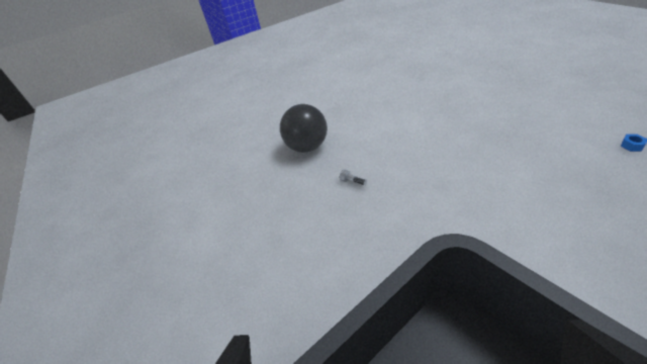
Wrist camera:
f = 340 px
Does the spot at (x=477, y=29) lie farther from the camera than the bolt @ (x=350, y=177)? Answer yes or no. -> Yes.
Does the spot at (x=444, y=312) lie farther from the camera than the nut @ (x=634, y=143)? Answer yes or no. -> No.
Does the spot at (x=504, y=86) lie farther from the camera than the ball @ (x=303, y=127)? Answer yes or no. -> Yes.
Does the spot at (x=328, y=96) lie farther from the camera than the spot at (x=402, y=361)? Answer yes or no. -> Yes.
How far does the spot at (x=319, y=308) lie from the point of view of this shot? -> 0.199 m.
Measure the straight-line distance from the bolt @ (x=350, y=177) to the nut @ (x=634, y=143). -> 0.209 m.
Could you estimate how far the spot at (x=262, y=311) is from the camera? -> 0.203 m.
